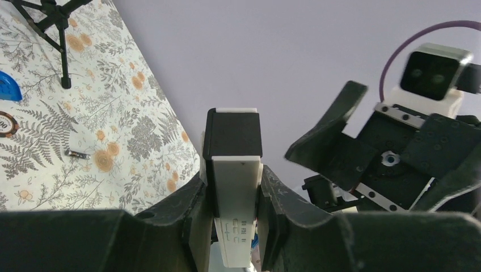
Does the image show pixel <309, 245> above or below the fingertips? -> below
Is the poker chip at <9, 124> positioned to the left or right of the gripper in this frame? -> left
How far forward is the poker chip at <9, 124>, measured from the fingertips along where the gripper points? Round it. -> approx. 16cm
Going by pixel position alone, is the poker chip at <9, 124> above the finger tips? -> yes
